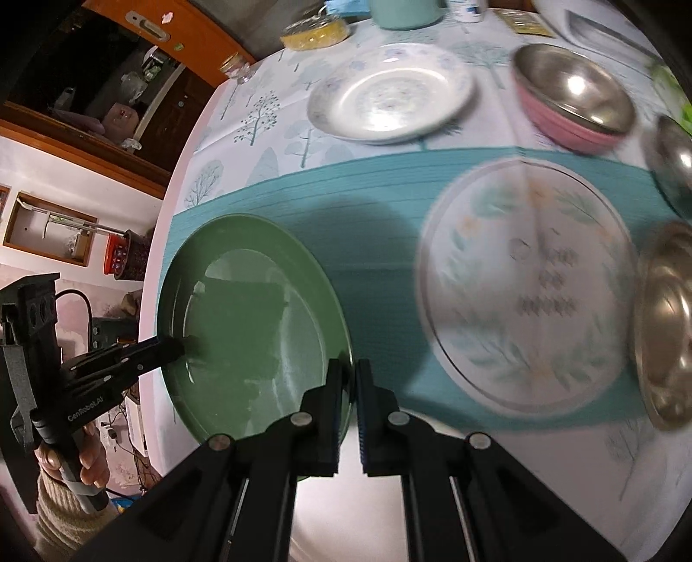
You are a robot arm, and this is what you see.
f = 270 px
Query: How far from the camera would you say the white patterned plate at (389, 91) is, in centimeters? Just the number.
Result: 23
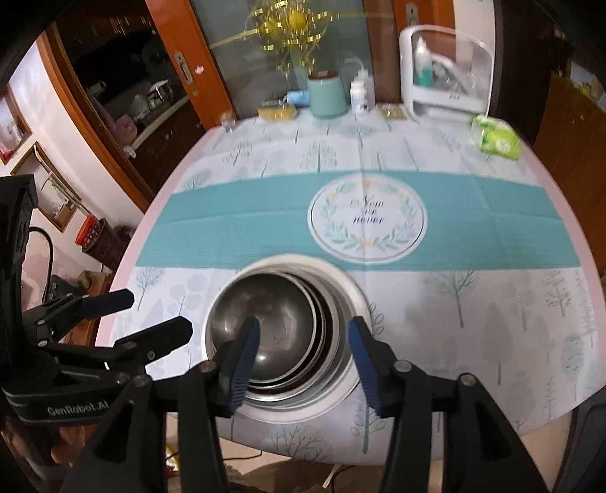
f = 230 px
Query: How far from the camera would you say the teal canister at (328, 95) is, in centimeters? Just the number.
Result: 53
